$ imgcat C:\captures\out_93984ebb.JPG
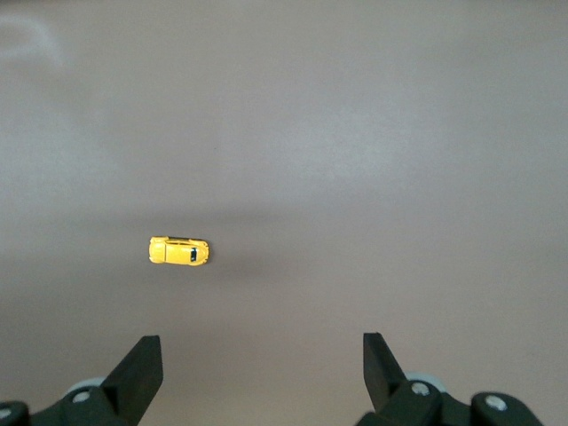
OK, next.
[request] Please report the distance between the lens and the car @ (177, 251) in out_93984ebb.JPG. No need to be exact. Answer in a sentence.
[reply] It's about 23 in away.
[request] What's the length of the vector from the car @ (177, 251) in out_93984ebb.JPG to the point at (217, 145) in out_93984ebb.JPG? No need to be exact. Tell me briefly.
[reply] Looks like 8 in.
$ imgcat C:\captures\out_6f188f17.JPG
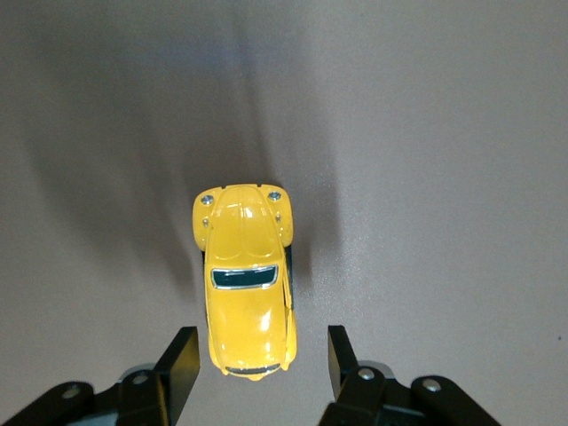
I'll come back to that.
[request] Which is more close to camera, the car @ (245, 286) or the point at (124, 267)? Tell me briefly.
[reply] Going with the car @ (245, 286).
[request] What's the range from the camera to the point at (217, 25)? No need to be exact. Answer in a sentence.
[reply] That's 6 in.
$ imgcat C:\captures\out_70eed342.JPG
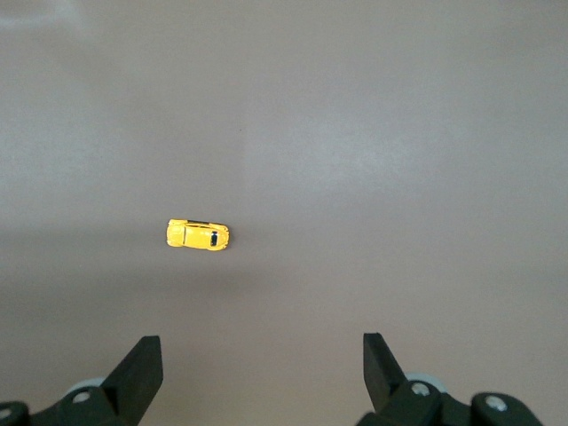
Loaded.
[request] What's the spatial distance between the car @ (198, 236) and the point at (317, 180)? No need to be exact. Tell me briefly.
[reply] Close to 9 in.
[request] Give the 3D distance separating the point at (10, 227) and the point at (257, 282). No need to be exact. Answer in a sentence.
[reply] That's roughly 18 in.
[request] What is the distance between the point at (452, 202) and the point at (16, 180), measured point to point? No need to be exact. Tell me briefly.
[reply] About 30 in.
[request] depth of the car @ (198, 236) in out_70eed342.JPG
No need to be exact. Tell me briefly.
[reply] Maybe 22 in.
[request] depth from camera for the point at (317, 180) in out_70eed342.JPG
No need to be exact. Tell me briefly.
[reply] Estimated at 23 in.
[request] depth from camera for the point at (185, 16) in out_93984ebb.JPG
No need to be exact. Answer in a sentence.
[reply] I'd estimate 23 in.
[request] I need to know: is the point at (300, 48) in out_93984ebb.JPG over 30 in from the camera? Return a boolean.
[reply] false
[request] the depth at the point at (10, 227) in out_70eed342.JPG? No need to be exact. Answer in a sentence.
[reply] That's 24 in.
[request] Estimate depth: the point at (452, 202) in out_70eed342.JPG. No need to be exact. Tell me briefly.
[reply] Somewhere near 23 in.
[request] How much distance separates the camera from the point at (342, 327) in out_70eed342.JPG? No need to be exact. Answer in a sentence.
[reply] It's about 24 in away.
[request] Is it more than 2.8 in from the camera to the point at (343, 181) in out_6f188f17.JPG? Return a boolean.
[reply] true
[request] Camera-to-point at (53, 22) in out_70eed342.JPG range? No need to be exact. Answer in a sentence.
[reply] The camera is 22 in from the point at (53, 22) in out_70eed342.JPG.
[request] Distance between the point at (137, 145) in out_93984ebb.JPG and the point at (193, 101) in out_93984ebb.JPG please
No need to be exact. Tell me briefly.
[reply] About 5 in.
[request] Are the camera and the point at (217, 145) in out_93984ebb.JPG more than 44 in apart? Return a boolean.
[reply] false
